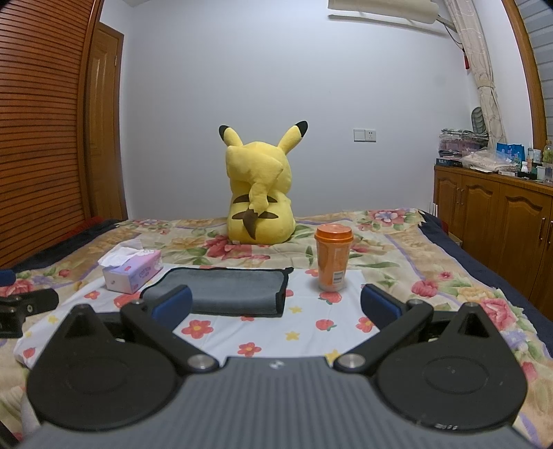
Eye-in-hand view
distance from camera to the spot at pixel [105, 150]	163 cm
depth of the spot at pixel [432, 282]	56 cm
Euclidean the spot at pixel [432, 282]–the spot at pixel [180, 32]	235 cm
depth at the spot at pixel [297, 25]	151 cm
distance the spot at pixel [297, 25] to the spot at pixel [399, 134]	116 cm
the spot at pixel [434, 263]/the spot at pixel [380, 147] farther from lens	The spot at pixel [380, 147]
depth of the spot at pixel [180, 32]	155 cm
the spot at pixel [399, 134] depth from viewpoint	168 cm
